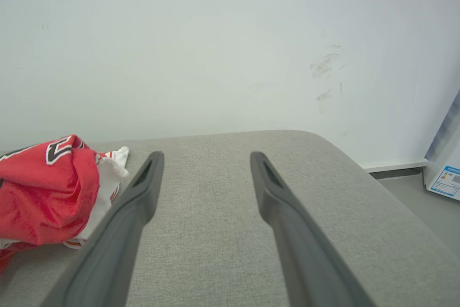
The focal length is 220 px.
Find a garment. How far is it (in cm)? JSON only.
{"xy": [44, 188], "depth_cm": 20.1}
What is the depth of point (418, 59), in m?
0.641
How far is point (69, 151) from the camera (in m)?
0.207
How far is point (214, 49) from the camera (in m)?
0.573
